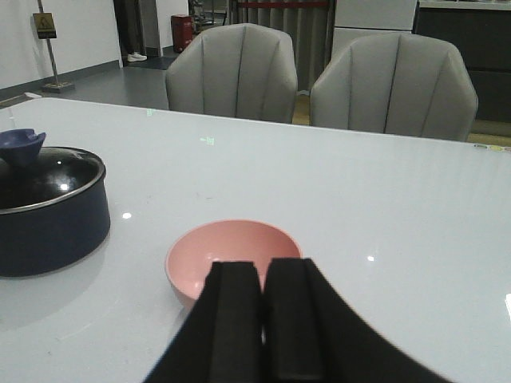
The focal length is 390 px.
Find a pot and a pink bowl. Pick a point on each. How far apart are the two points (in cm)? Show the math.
Pot: at (53, 205), depth ≈ 41.7 cm
Pink bowl: at (229, 239), depth ≈ 44.1 cm
Gap across the image ≈ 18.7 cm
Depth gap = 44.1 - 41.7 = 2.4 cm
Distance = √(gap across the image² + depth gap²) = √(18.7² + 2.4²) = 18.9 cm
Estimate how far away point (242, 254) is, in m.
0.438
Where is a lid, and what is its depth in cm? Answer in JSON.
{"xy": [36, 183], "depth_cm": 44.1}
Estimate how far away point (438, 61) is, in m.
1.183
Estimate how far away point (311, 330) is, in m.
0.081
